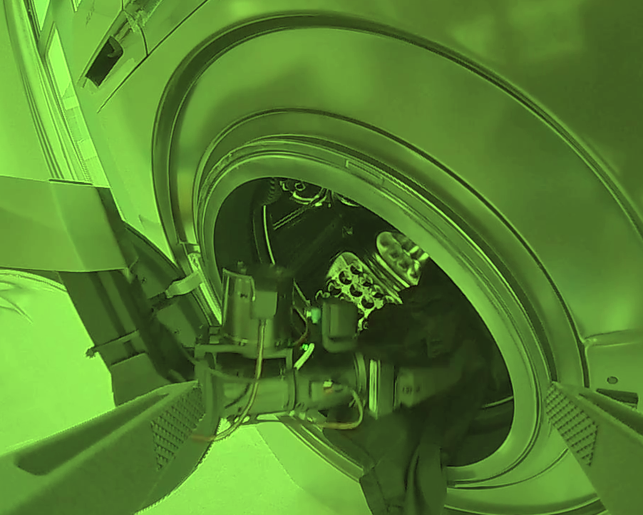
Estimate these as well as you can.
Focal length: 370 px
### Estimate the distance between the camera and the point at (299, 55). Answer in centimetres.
Around 16.2 centimeters.

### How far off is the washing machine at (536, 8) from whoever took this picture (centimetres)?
Around 8.6 centimeters.

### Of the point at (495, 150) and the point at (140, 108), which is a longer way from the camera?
The point at (140, 108).

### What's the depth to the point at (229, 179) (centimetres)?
Around 25.8 centimeters.

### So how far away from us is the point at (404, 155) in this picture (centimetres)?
Around 15.9 centimeters.

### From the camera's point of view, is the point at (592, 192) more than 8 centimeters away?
Yes.

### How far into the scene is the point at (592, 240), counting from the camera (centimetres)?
Around 11.9 centimeters.

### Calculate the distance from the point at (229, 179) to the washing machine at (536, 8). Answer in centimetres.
Around 21.7 centimeters.

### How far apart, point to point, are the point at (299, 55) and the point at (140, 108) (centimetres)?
Around 20.3 centimeters.

